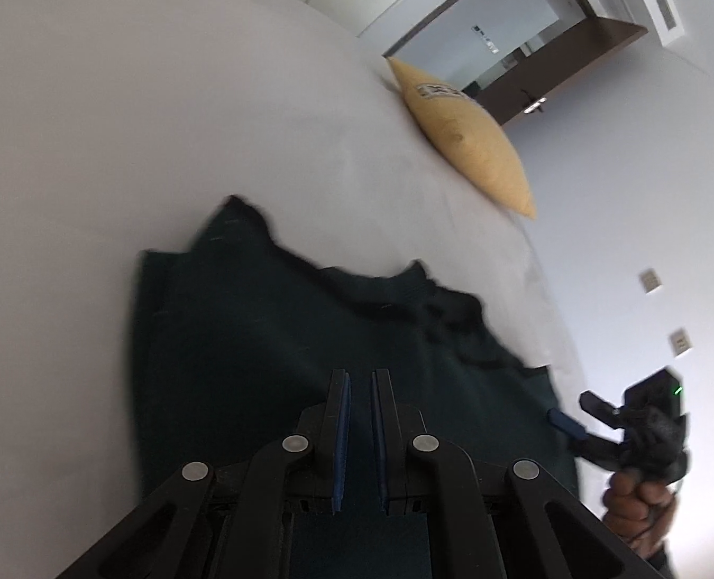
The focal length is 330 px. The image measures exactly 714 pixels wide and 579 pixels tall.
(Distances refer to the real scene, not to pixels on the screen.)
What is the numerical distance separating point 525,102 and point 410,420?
2.786 meters

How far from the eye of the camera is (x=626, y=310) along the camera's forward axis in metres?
1.314

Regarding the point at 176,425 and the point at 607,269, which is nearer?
the point at 176,425

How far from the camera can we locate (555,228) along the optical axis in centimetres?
181.2

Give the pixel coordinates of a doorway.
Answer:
(501, 45)

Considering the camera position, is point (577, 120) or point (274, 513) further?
point (577, 120)

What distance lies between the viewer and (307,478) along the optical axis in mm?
67

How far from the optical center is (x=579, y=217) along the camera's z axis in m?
1.686

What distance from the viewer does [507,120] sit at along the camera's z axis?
214.1cm

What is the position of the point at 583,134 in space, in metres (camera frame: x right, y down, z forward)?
(1.645, -1.139, 1.751)

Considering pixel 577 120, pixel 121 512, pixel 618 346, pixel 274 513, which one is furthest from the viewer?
pixel 577 120

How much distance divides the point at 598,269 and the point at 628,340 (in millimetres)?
460

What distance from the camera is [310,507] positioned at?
63 mm

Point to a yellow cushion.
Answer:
(469, 135)

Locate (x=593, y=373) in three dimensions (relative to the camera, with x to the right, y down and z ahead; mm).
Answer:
(1270, 446, 1373)

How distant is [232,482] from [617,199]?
225.7 cm

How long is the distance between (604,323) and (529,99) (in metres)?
1.803

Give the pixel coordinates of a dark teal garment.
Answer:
[274,336]

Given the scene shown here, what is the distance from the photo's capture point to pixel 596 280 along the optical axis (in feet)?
4.949

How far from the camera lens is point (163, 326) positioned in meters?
0.116

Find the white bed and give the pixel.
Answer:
(104, 114)
